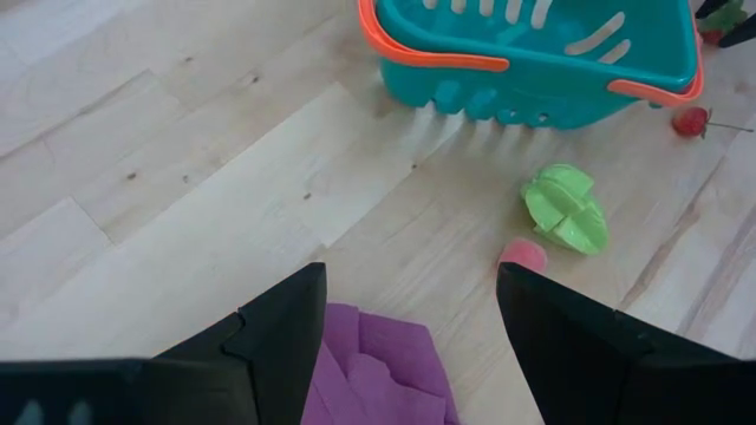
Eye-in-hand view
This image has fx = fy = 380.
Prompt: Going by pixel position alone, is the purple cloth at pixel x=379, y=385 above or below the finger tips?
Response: below

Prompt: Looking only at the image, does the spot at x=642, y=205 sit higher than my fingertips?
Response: yes

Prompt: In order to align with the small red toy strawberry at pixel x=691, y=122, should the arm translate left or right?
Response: right

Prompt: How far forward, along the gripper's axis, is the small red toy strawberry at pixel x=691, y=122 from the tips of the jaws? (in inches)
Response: 10 in

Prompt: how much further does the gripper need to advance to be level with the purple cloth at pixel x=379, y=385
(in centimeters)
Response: 6 cm

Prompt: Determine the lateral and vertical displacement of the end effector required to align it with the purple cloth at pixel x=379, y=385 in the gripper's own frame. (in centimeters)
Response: 1 cm left and 9 cm down

